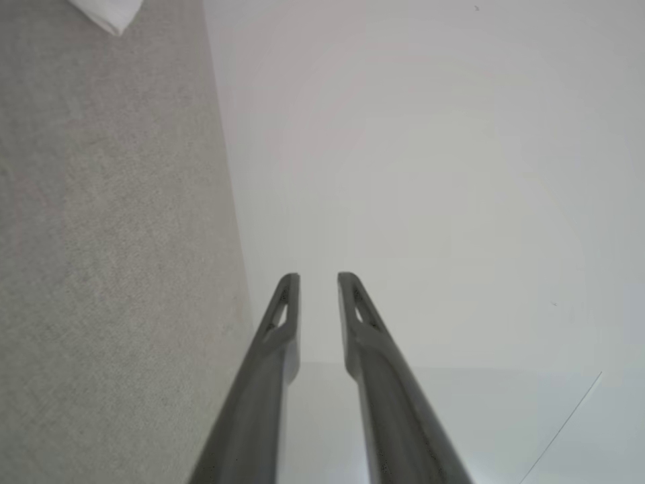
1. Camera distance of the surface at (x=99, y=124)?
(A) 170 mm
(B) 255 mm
(A) 170 mm
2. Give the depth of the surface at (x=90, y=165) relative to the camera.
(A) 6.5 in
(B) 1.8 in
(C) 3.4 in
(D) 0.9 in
(A) 6.5 in
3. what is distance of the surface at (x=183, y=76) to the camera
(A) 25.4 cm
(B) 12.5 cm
(A) 25.4 cm
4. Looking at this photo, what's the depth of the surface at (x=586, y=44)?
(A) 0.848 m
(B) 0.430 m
(B) 0.430 m
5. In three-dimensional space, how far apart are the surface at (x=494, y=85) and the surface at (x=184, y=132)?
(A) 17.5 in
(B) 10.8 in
(A) 17.5 in
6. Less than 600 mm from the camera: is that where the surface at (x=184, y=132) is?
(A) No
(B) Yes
(B) Yes
